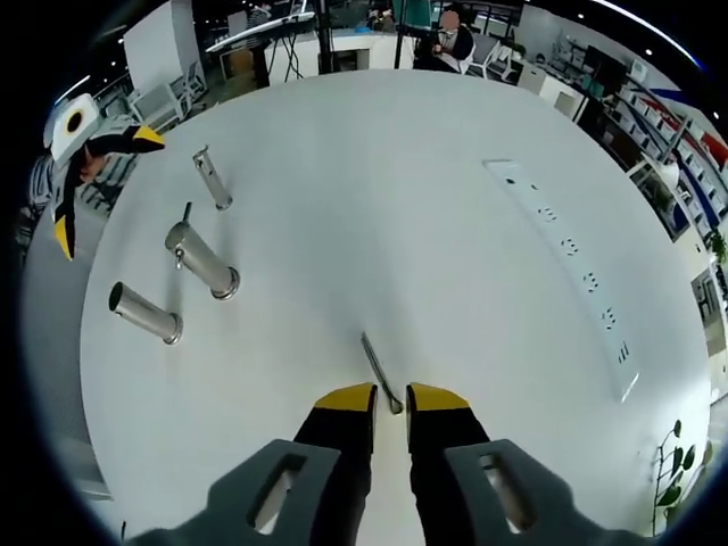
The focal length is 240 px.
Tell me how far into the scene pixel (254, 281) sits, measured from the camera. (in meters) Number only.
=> 0.16
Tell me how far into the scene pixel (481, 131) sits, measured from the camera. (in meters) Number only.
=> 0.28
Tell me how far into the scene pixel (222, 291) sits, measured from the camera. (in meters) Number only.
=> 0.14
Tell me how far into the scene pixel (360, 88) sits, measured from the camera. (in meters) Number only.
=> 0.34
